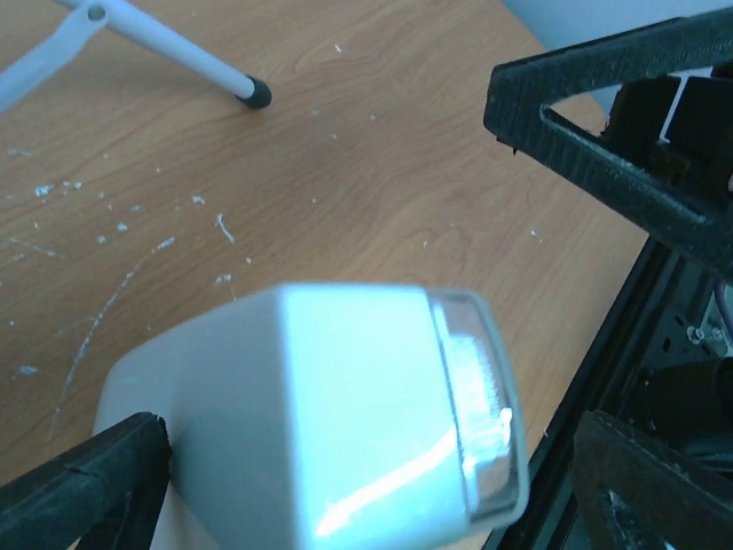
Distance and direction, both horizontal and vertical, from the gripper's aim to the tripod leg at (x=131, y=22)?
4 inches to the left; 4 inches up

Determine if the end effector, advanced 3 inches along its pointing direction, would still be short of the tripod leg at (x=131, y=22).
yes

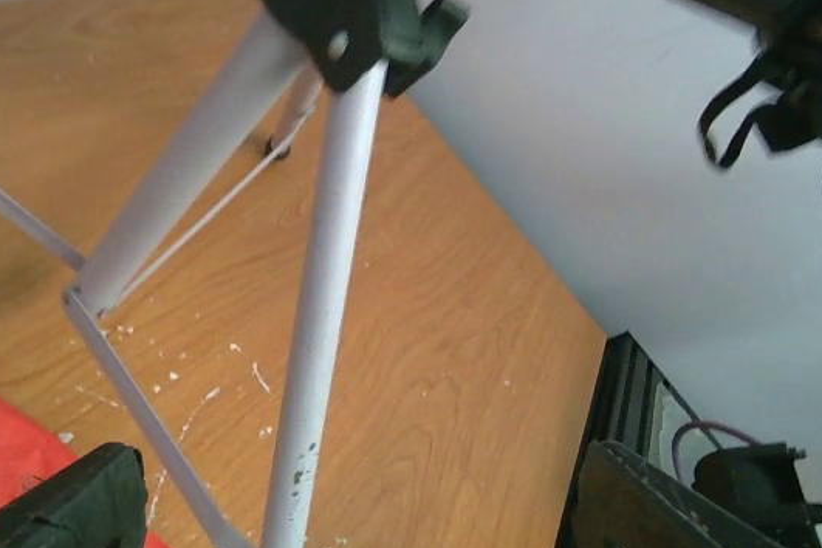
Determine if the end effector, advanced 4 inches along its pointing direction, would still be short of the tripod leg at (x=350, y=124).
no

